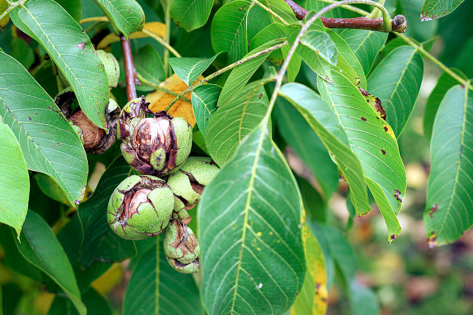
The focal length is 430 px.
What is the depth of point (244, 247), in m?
0.255
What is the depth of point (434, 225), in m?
0.386
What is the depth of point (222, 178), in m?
0.247
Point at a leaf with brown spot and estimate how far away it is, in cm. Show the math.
Position in the image: (369, 147)
Edges: (335, 71), (400, 229)
Span in the image = √((400 - 335)² + (229 - 71)²) = 171 px
Real span ≈ 12.4 cm
Distance from the camera = focal length · real span / span in the image = 430 · 12.4 / 171 = 31.2 cm
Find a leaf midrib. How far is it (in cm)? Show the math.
Position in the image: (247, 212)
Edges: (231, 313), (262, 126)
Span in the image = √((262 - 231)² + (313 - 126)²) = 190 px
Real span ≈ 11.1 cm
Distance from the camera = focal length · real span / span in the image = 430 · 11.1 / 190 = 25.1 cm
